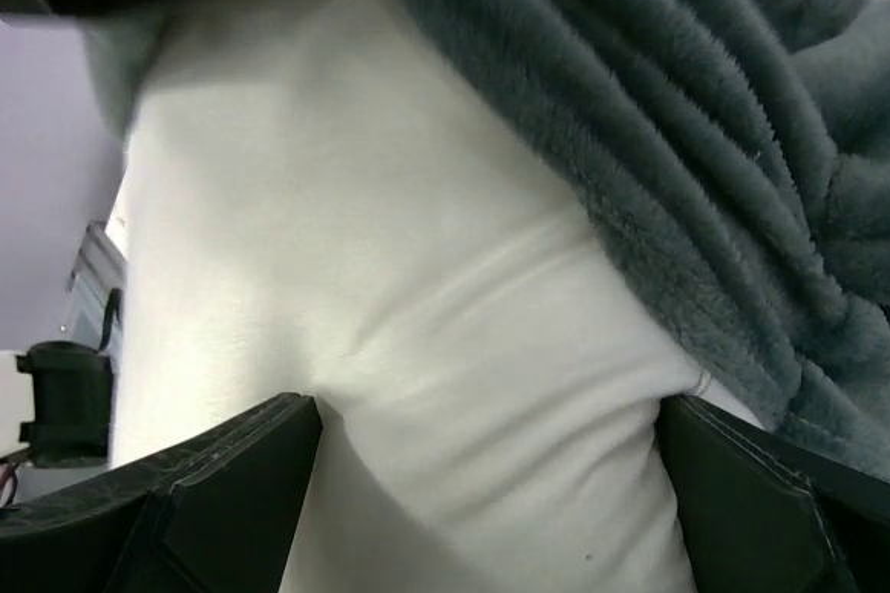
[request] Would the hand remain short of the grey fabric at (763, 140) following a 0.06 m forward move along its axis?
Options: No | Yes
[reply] No
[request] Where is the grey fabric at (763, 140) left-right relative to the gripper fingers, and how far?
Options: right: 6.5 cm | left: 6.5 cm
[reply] right: 6.5 cm
